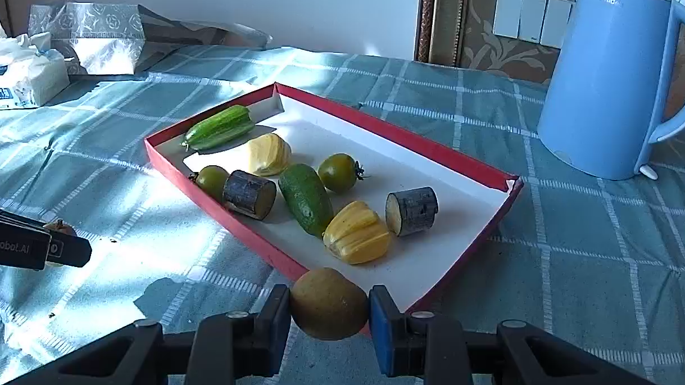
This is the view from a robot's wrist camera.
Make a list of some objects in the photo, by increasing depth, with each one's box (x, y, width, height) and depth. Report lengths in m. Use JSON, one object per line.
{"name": "yellow fruit piece", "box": [323, 201, 68, 63], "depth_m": 0.310}
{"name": "dark purple cylindrical vegetable", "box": [385, 187, 53, 50], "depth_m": 0.317}
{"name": "dark purple cylindrical vegetable", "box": [223, 170, 53, 50], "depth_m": 0.337}
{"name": "green cucumber", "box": [278, 164, 56, 73], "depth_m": 0.339}
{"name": "green tomato", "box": [194, 165, 35, 37], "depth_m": 0.353}
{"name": "green tomato", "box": [317, 153, 47, 41], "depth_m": 0.367}
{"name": "red and white tray", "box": [145, 83, 378, 228], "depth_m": 0.373}
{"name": "yellow fruit piece", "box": [246, 133, 45, 44], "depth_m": 0.390}
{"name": "green cucumber", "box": [183, 105, 71, 46], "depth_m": 0.442}
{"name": "silver patterned bag", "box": [28, 1, 243, 74], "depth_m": 0.604}

